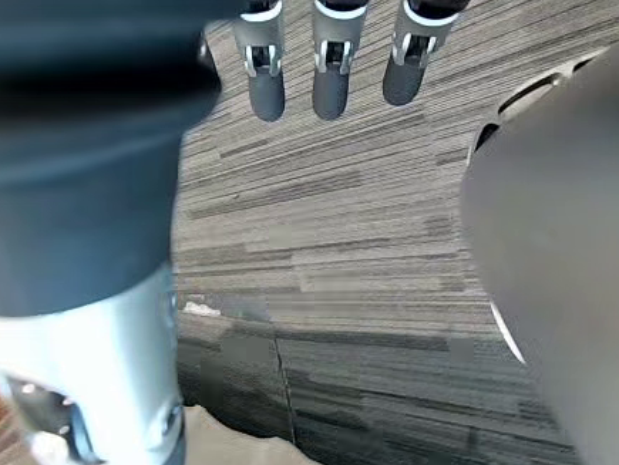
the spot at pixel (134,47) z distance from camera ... 5.3 cm
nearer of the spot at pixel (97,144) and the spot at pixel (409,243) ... the spot at pixel (97,144)
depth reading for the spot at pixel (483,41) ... 57.6 cm
